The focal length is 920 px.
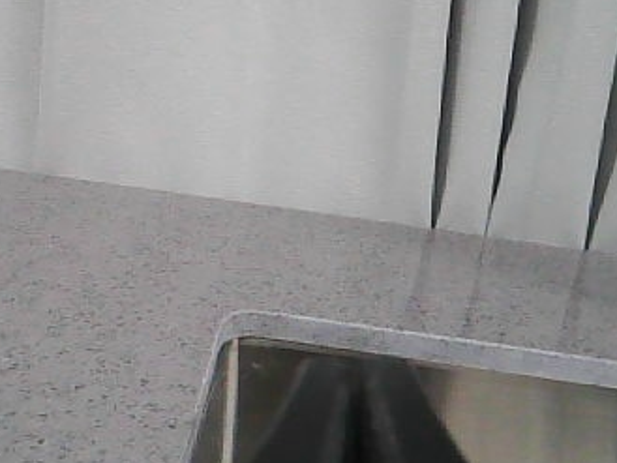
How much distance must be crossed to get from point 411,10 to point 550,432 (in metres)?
0.268

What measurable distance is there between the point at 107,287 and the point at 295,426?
0.392 metres

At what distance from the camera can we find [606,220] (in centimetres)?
62.1

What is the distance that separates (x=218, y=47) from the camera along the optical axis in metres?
0.590

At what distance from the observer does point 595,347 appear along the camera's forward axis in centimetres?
48.6

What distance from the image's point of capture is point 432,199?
62.0 centimetres

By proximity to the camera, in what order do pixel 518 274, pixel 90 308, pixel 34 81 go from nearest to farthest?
pixel 90 308 → pixel 518 274 → pixel 34 81

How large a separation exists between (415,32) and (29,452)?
0.362 metres

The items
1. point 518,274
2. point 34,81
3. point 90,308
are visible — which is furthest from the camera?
point 34,81

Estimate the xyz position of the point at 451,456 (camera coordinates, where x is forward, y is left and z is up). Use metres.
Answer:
(0.085, -0.013, -0.020)

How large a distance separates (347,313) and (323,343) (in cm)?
2.3

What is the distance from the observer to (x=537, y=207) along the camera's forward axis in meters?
0.619

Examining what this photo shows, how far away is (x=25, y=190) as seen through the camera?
58.3 cm

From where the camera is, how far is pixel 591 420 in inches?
18.78

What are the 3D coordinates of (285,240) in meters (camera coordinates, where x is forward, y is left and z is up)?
(0.562, 0.014, -0.005)

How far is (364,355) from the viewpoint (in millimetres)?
472

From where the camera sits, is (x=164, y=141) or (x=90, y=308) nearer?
(x=90, y=308)

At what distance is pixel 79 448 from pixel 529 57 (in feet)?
1.266

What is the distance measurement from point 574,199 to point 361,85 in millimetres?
163

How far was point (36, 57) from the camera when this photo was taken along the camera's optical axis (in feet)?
1.961

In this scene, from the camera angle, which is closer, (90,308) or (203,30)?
(90,308)

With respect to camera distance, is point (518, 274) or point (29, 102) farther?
point (29, 102)

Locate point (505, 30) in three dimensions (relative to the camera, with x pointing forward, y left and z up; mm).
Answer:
(581, -126, 129)
